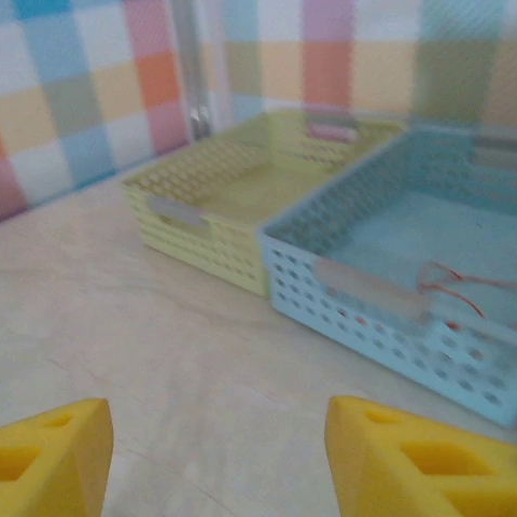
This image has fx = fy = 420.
gripper nearer the light blue basket located at x=378, y=324 vs the yellow-green perforated basket located at x=196, y=242 - the light blue basket
